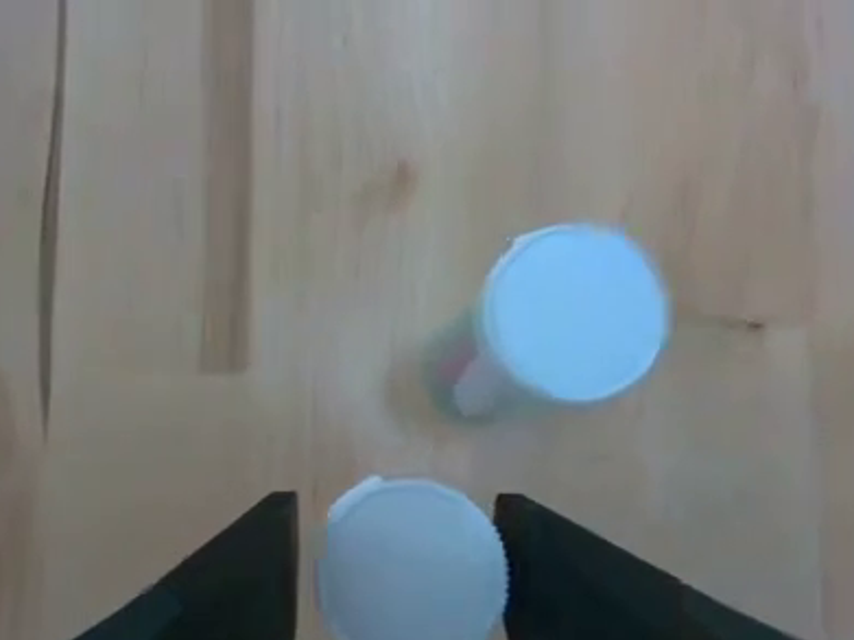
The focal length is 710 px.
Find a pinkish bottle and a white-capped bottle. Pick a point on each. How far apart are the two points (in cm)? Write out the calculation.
Pinkish bottle: at (558, 328), depth ≈ 9.9 cm
White-capped bottle: at (413, 573), depth ≈ 9.5 cm
Difference across the image ≈ 3.9 cm
Depth difference = 9.9 - 9.5 = 0.4 cm
Distance = √(difference across the image² + depth difference²) = √(3.9² + 0.4²) = 3.9 cm
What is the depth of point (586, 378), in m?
0.10
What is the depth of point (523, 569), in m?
0.09
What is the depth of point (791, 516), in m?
0.16
